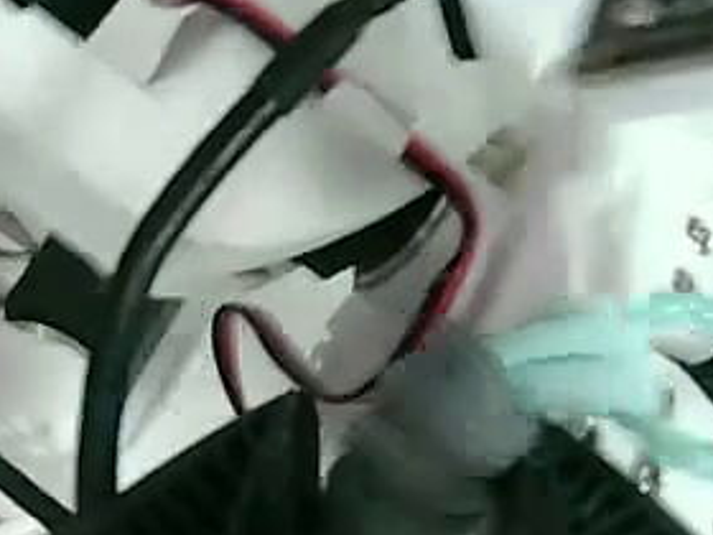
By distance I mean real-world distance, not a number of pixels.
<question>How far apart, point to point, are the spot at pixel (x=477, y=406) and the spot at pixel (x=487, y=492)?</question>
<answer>Roughly 0.9 centimeters.</answer>
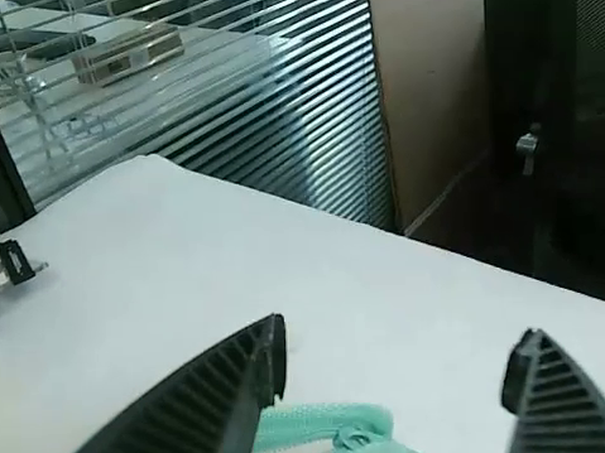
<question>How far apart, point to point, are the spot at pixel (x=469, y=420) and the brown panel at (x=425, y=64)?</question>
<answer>Roughly 67.4 centimeters.</answer>
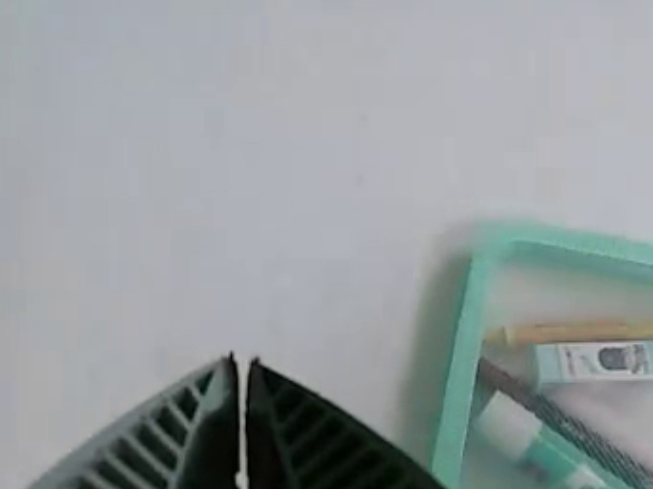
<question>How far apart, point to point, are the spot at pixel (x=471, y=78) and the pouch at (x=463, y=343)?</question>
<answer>Roughly 12.9 centimeters.</answer>
